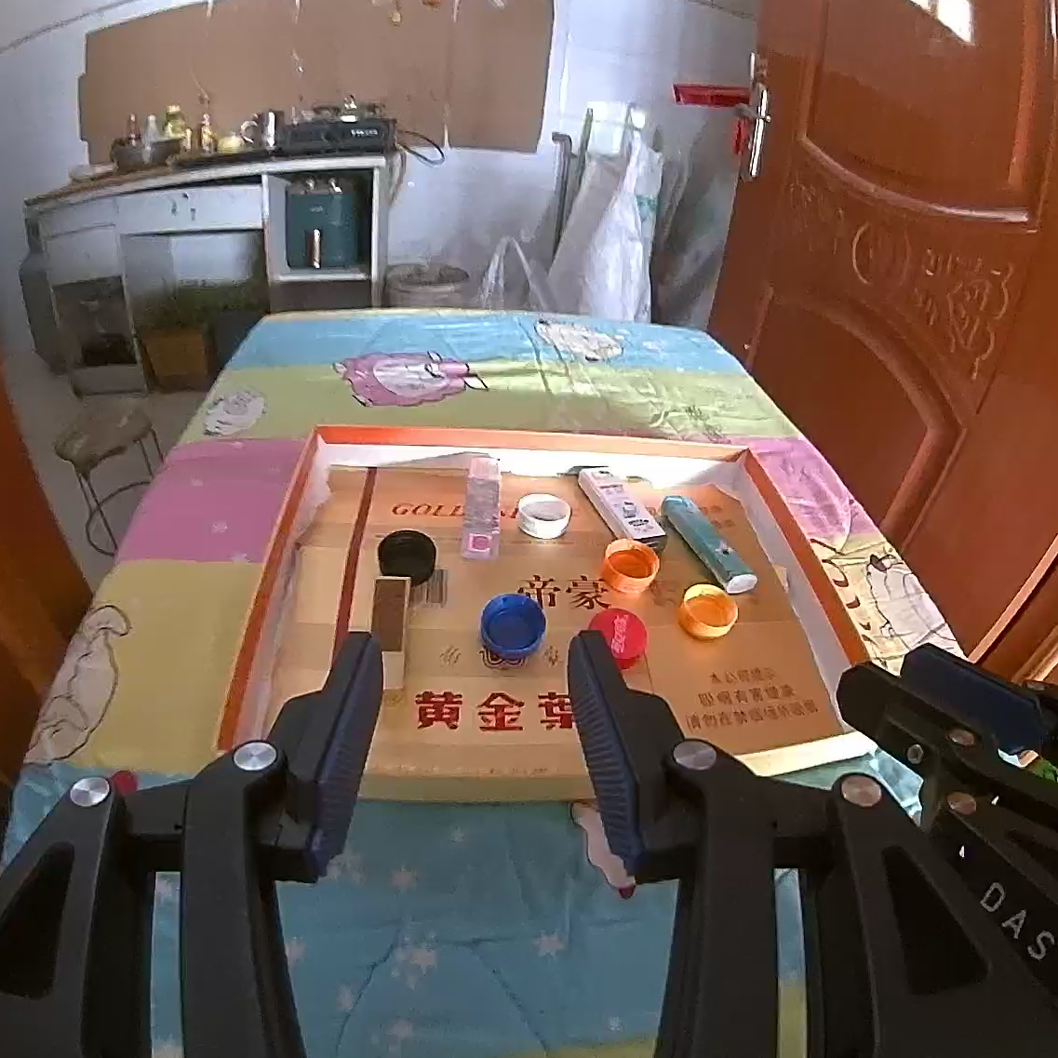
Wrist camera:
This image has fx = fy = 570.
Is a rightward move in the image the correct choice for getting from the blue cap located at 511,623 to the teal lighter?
Yes
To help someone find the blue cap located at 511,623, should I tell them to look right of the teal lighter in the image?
No
